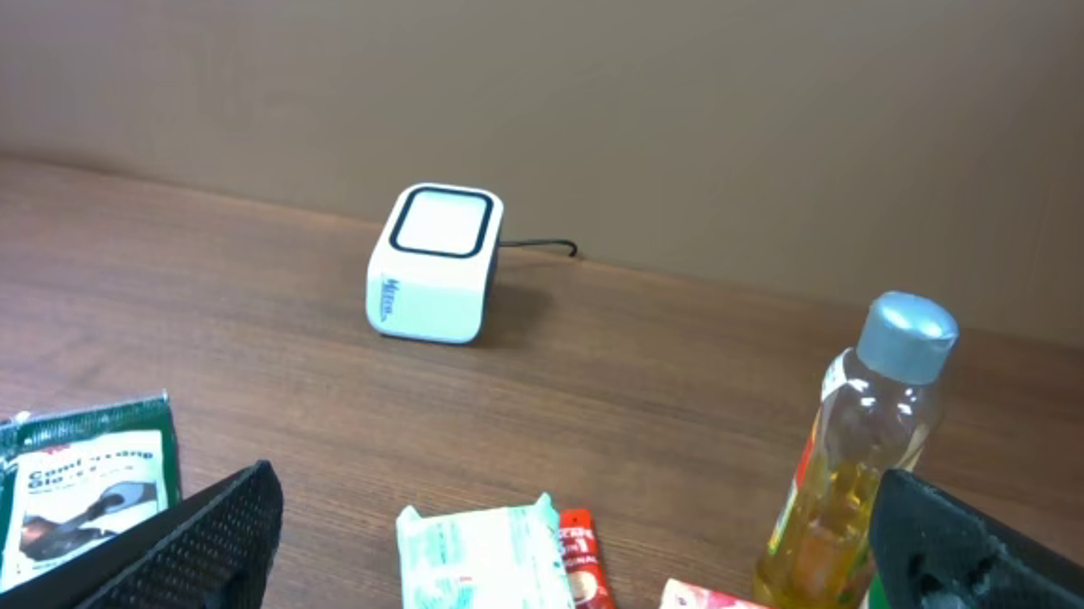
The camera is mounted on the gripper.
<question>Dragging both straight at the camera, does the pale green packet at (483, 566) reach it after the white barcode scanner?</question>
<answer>no</answer>
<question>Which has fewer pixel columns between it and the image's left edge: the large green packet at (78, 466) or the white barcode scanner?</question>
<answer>the large green packet</answer>
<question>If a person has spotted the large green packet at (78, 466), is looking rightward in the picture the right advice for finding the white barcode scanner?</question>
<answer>yes</answer>
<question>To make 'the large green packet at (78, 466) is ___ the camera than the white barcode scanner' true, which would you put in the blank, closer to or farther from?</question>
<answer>closer to</answer>
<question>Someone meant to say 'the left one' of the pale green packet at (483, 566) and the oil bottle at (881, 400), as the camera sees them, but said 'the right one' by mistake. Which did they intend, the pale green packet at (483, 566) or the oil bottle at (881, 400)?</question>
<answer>the pale green packet</answer>
